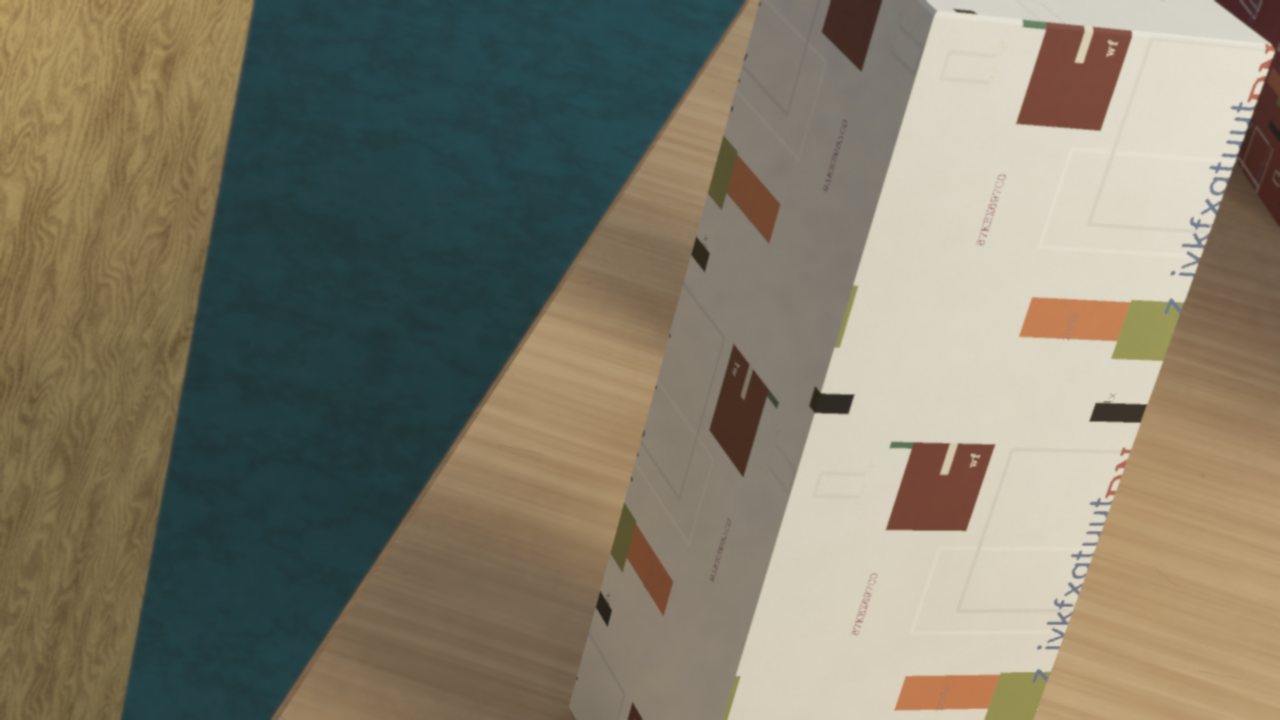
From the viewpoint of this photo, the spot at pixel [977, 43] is 500 millimeters away.
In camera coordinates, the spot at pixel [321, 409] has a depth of 2457 millimeters.
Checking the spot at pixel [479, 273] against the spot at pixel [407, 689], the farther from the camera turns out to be the spot at pixel [479, 273].
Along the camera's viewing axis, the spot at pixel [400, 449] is 2427 millimeters out.
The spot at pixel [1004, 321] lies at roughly 535 millimeters from the camera.
